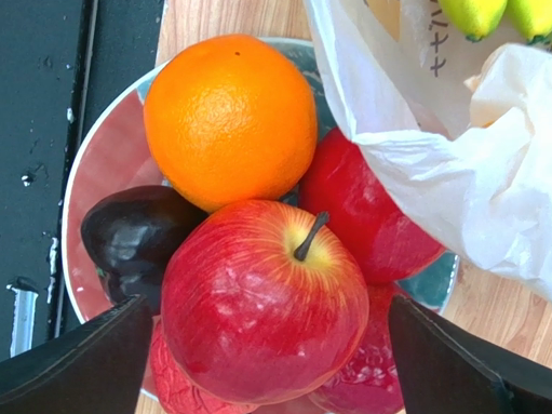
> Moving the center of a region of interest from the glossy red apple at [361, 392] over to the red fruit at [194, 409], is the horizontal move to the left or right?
left
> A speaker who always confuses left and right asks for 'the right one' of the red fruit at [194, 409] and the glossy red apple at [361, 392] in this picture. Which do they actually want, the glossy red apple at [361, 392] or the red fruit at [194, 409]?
the red fruit
